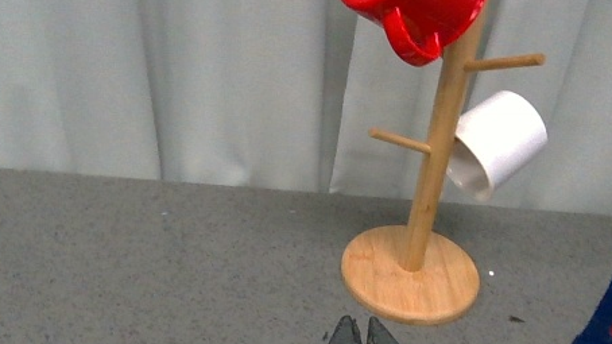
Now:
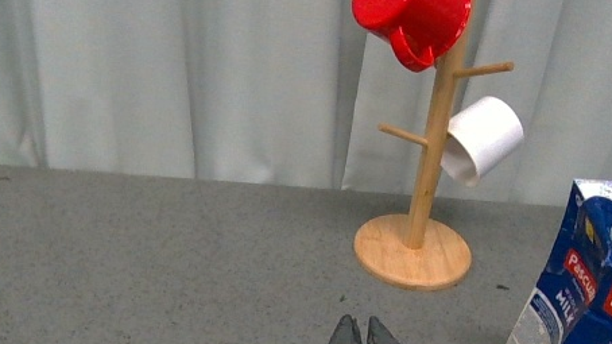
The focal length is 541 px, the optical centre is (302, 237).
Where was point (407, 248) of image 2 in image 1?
[404, 271]
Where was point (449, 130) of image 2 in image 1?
[457, 133]
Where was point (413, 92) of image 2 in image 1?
[413, 82]
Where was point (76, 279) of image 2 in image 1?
[5, 313]
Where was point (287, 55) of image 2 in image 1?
[264, 38]
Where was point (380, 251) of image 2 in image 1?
[372, 274]
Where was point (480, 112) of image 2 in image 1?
[494, 109]
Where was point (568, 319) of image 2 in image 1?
out of view
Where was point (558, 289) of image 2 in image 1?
out of view
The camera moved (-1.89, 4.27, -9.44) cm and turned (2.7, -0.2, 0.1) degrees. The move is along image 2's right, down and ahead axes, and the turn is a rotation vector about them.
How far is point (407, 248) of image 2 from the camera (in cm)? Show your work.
In image 1: (404, 271)
Lens distortion: small
With the camera's turn undone = (404, 271) rotated by (-2.7, 0.2, -0.1) degrees = (406, 297)
Shift in y = 297 − 248 = 49 px
Pixels from centre = 297 − 237 = 60 px
Depth = (focal length × move down − pixels from centre × move ahead) ÷ shift = (541 × 4.27 − 60 × (-9.44)) ÷ 49 = (2310.07 − (-566.4)) ÷ 49 = 2876.47 ÷ 49 = 58.7 cm
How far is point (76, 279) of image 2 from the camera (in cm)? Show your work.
In image 1: (5, 313)
Lens distortion: small
With the camera's turn undone = (5, 313) rotated by (-2.7, 0.2, -0.1) degrees = (5, 340)
Shift in x = 5 − 76 = -71 px
Pixels from centre = 5 − 302 = -297 px
Depth = (focal length × move right − pixels from centre × move ahead) ÷ shift = (541 × (-1.89) − (-297) × (-9.44)) ÷ (-71) = (-1022.49 − 2803.68) ÷ (-71) = -3826.17 ÷ (-71) = 53.9 cm
